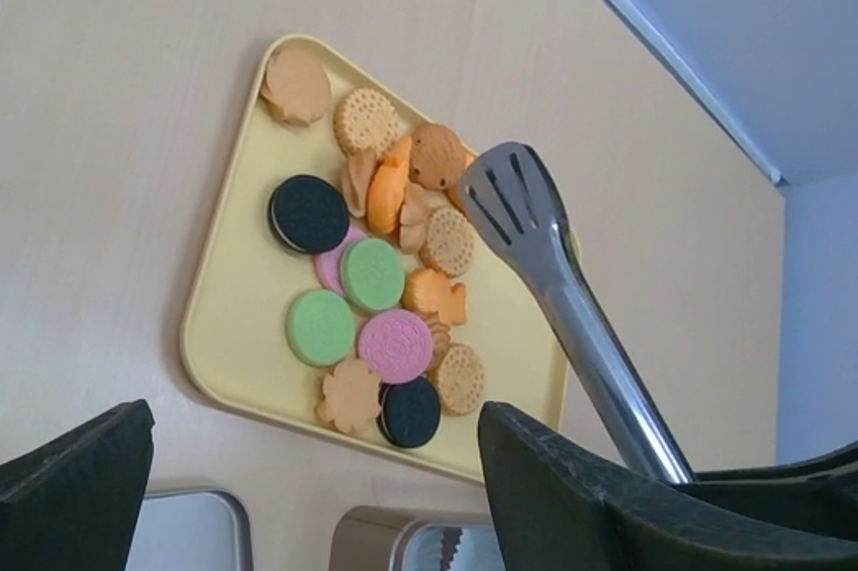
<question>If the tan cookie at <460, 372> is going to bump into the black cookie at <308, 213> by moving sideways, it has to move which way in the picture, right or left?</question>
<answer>Left</answer>
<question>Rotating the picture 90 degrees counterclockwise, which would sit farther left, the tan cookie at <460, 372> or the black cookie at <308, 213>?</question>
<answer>The black cookie</answer>
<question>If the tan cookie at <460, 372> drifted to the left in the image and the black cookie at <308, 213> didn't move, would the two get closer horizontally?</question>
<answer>Yes</answer>
